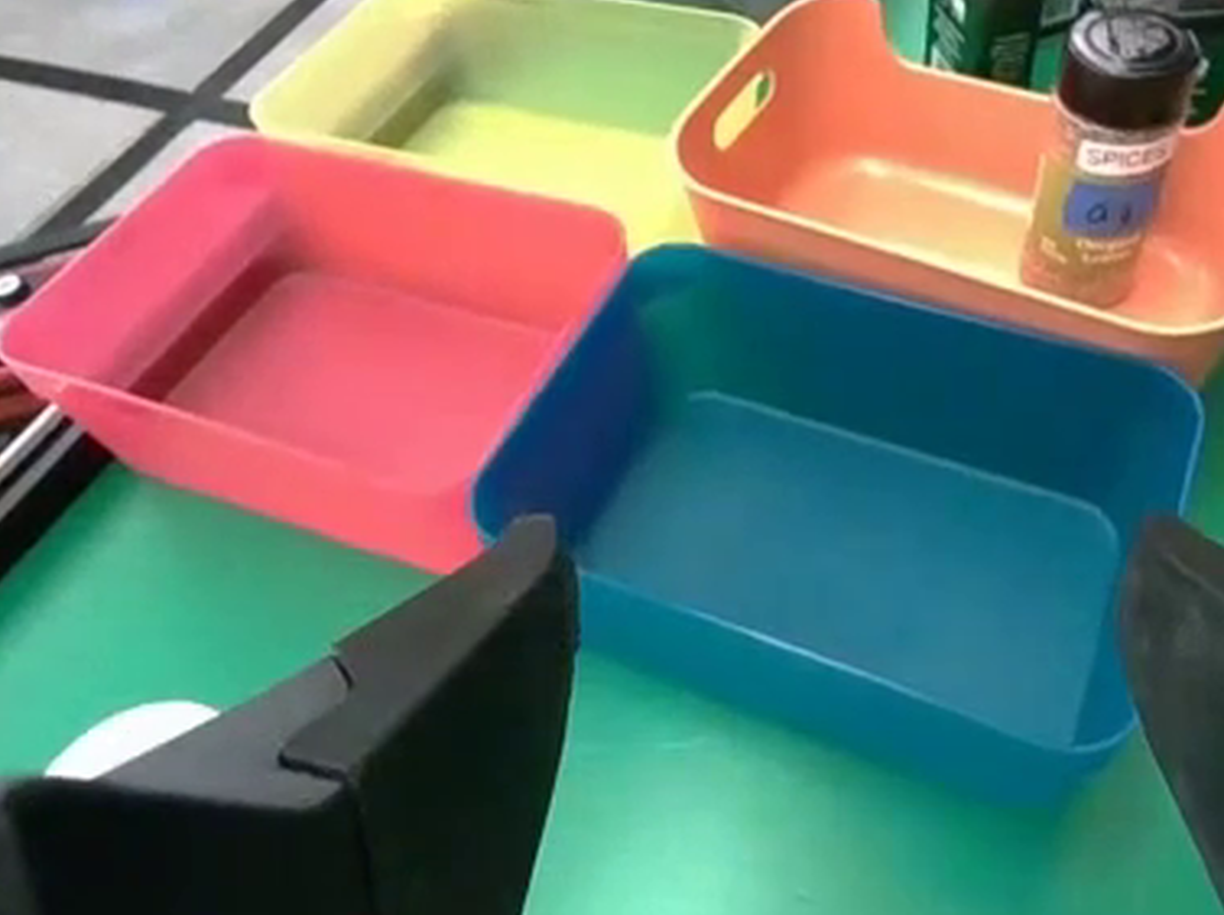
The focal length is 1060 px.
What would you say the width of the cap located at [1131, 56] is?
4.3 cm

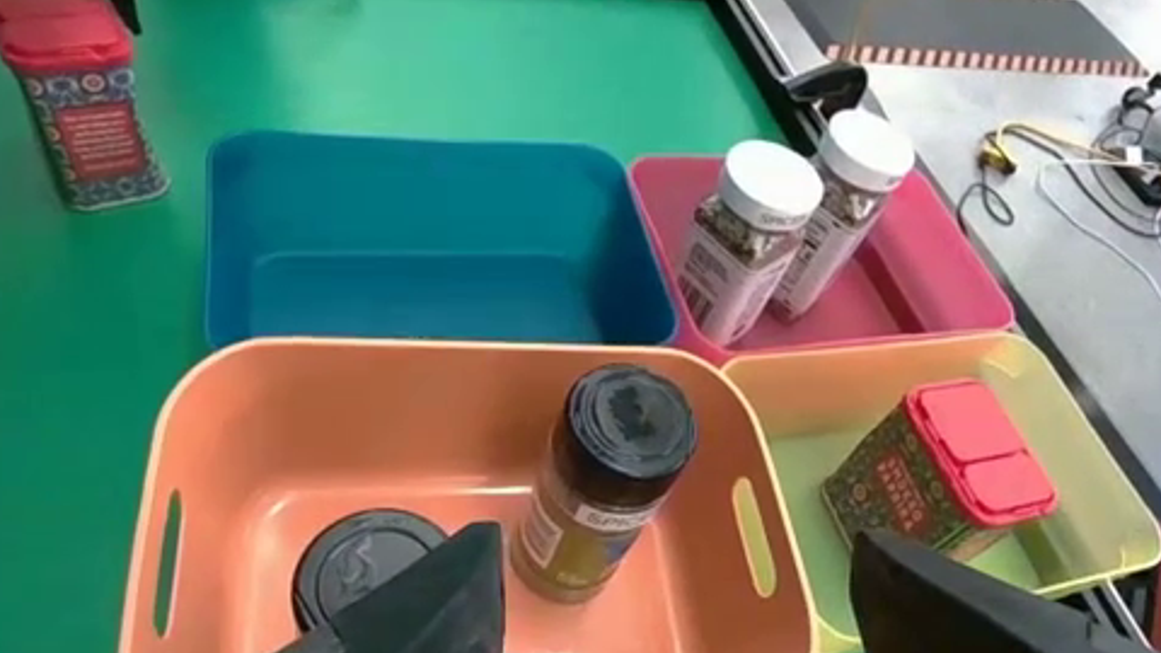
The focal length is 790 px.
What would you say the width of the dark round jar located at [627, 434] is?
3.9 cm

